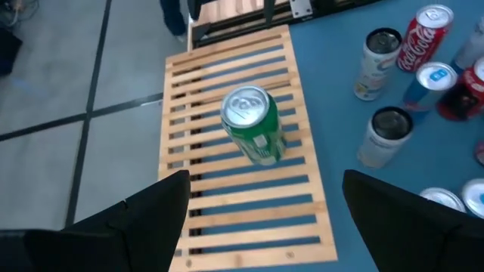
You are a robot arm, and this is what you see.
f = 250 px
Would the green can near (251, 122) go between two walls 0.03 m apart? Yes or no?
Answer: no
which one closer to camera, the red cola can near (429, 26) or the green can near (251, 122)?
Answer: the green can
